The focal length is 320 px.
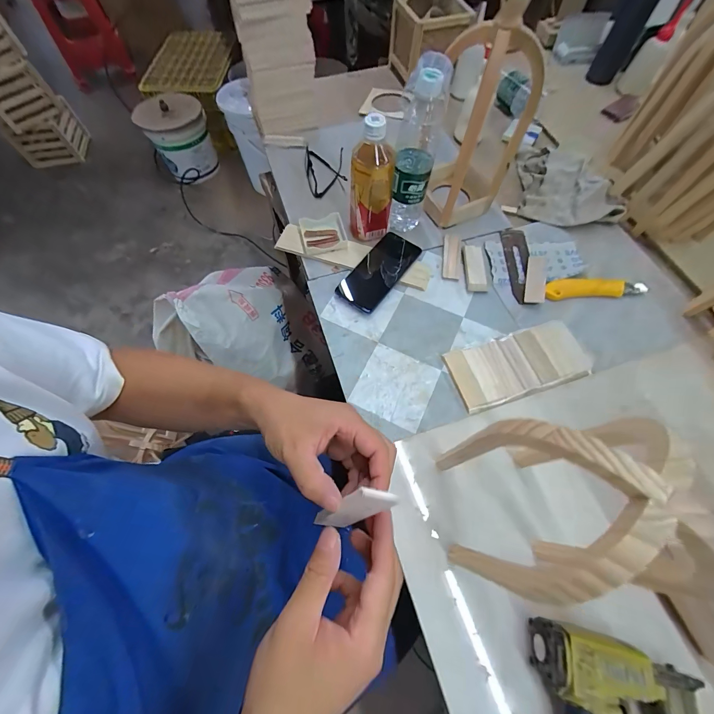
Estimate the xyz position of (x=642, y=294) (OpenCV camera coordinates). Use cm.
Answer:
(47.0, -10.2, 52.0)

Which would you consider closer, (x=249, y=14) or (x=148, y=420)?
(x=148, y=420)

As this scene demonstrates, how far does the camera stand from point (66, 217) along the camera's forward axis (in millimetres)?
1620

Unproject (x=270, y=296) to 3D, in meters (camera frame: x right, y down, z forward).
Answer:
(-0.224, -0.158, 0.821)

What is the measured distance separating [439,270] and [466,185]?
0.198 meters

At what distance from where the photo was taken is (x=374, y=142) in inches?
17.48

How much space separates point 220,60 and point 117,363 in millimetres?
1992

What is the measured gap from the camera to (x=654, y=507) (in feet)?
0.554

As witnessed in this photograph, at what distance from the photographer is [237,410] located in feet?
1.035

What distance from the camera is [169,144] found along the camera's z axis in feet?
4.923

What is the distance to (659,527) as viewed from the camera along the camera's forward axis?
0.166 metres

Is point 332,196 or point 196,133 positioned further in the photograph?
point 196,133

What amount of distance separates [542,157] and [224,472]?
0.802 meters

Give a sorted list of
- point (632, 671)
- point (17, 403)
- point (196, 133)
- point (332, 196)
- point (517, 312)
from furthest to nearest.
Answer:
point (196, 133)
point (332, 196)
point (517, 312)
point (632, 671)
point (17, 403)

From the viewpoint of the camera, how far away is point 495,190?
1.896 ft

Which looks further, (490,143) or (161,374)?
(490,143)

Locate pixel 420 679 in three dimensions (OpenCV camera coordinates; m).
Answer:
(0.161, 0.815, 0.800)

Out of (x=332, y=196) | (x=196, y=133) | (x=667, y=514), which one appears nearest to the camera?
(x=667, y=514)

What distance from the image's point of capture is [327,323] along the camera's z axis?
0.511 meters

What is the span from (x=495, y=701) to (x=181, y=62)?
2.473 meters

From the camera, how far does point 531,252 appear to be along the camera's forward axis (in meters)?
0.577

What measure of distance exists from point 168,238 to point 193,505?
168.5 centimetres

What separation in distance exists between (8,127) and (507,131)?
2.266 metres
